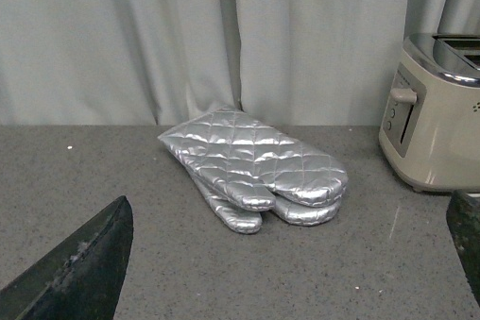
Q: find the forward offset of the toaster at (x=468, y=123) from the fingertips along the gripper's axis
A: Looks like 32.5 centimetres.
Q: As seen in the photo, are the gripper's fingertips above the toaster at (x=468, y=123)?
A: No.
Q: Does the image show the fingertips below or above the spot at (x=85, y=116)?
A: The fingertips appear below the spot at (x=85, y=116) in the image.
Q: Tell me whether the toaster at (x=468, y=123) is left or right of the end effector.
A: The answer is right.
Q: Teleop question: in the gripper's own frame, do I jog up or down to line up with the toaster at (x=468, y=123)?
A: It's down in the gripper's frame.
